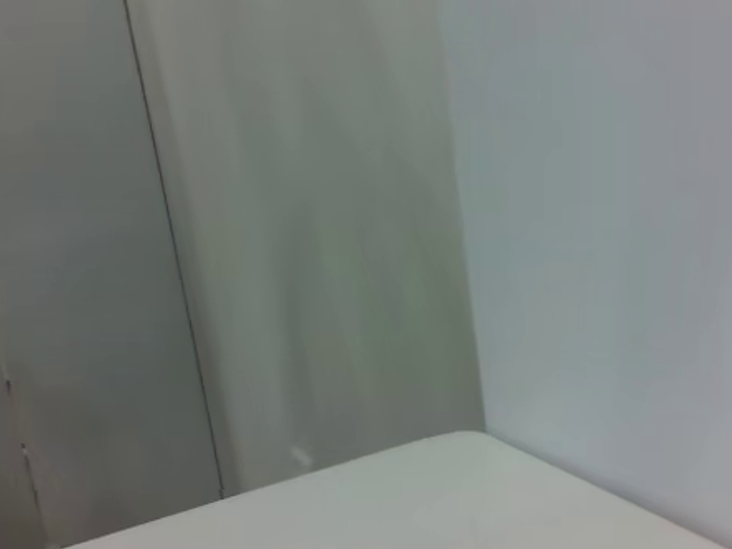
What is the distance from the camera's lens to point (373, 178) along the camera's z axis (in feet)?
3.383

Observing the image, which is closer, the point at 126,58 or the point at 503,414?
the point at 503,414

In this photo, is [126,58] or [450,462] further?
[126,58]

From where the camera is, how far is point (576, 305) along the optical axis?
640 mm

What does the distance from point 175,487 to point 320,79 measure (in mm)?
1004

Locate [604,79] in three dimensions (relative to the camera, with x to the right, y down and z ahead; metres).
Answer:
(0.135, -0.110, 0.574)

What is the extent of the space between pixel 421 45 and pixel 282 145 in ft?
1.239

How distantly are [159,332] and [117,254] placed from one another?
15.6 cm

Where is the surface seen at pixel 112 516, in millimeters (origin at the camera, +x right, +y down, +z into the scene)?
(-463, 444, 1817)

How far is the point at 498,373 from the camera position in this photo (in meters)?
0.751

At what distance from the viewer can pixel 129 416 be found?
1795 millimetres

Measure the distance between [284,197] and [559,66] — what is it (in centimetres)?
69.4

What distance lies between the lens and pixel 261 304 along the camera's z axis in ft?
4.703

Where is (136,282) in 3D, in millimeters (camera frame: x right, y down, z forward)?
(-405, 15, 1760)

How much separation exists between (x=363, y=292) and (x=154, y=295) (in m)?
0.757

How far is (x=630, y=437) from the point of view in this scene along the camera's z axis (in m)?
0.615

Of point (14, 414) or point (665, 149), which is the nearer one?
point (665, 149)

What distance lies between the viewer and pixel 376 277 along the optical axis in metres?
1.073

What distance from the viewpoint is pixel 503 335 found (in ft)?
2.401

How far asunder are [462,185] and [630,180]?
7.56 inches

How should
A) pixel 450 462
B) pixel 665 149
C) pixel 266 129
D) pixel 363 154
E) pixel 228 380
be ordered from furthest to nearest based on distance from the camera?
pixel 228 380 → pixel 266 129 → pixel 363 154 → pixel 450 462 → pixel 665 149

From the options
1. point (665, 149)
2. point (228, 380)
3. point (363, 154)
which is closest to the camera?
point (665, 149)

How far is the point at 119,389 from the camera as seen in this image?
178.3 centimetres
